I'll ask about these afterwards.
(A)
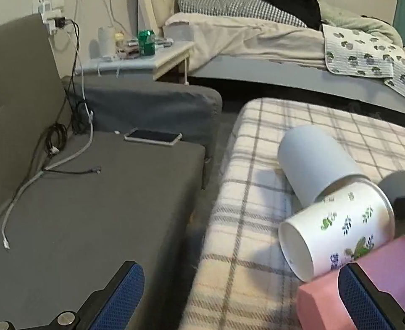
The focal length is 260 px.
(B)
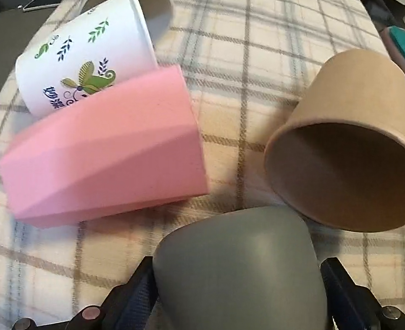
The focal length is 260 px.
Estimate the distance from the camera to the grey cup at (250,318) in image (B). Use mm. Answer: about 69 millimeters
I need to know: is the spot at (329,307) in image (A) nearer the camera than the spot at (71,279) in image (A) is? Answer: yes
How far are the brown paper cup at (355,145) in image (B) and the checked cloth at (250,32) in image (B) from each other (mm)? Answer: about 136 millimeters
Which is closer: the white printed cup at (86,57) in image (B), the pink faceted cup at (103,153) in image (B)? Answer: the pink faceted cup
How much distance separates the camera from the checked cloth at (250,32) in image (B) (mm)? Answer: about 212 millimeters
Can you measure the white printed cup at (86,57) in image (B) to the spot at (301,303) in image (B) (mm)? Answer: about 148 millimeters
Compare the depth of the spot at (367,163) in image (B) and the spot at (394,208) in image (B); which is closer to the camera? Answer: the spot at (394,208) in image (B)
